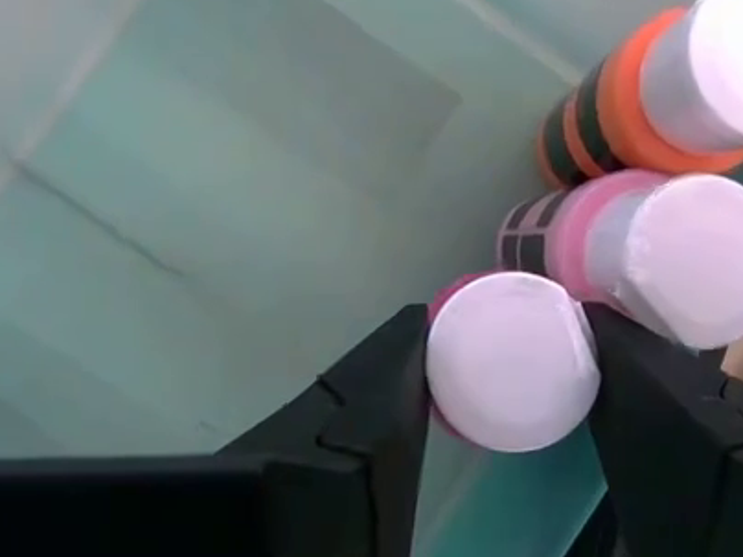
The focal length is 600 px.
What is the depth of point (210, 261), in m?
0.18
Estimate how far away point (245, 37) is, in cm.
18.2
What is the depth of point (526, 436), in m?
0.09
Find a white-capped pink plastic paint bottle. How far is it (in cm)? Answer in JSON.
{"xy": [512, 363], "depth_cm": 8.9}
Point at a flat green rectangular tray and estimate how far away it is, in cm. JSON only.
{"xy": [151, 182], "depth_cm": 18.0}
